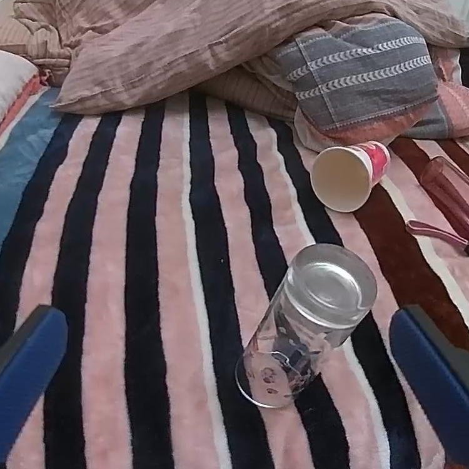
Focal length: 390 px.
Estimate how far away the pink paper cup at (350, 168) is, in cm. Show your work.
Physical size ≈ 8.0 cm
Opposite edges: (347, 146), (356, 210)
Size in the image = √((356 − 347)² + (210 − 146)²) = 65 px
Distance = focal length × physical size ÷ size in the image = 390 × 8.0 ÷ 65 = 48.0 cm
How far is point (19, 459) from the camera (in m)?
0.20
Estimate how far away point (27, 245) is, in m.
0.35
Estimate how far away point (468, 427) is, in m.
0.06
